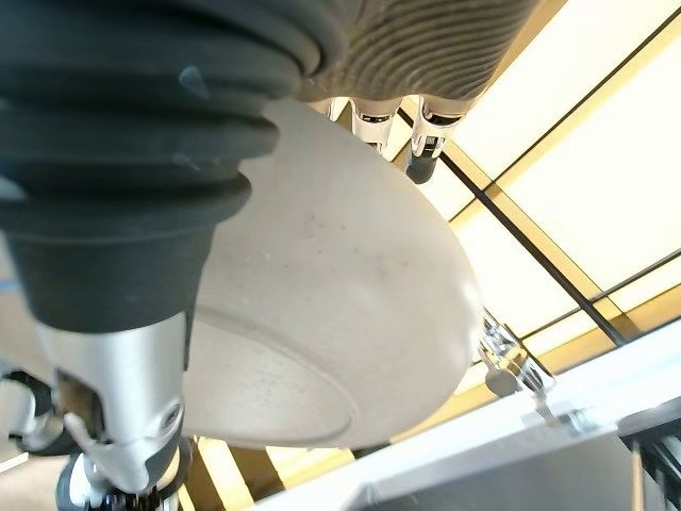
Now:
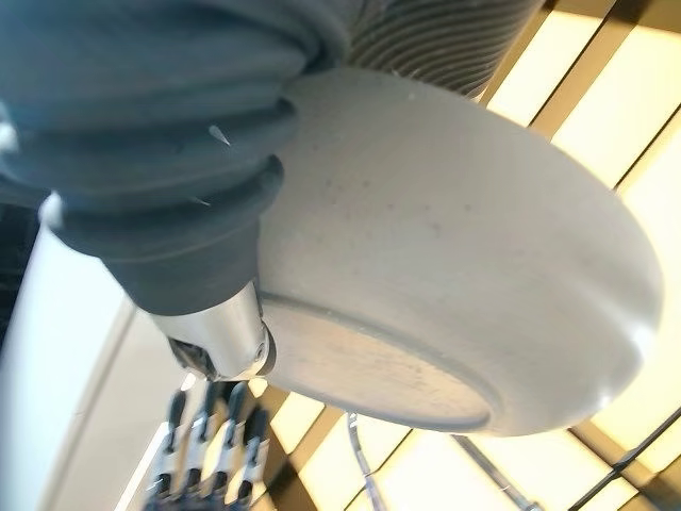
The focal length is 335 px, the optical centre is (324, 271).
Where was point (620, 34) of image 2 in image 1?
out of view
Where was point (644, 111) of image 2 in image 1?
out of view
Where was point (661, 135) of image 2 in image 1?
out of view
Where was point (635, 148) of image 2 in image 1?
out of view
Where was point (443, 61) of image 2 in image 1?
on the gripper
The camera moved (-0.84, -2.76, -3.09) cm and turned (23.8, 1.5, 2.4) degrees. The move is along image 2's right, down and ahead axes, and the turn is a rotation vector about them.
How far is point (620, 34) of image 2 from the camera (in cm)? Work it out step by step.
Match in image 1: out of view, so can't triangulate
Depth ≈ 59.4 cm
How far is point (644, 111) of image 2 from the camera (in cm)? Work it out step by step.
Match in image 1: out of view, so can't triangulate
Depth ≈ 56.9 cm
